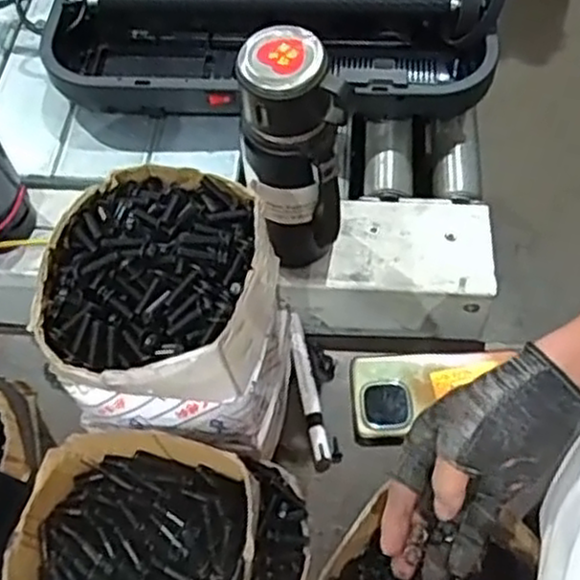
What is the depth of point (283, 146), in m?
0.585
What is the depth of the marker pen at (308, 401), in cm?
69.1
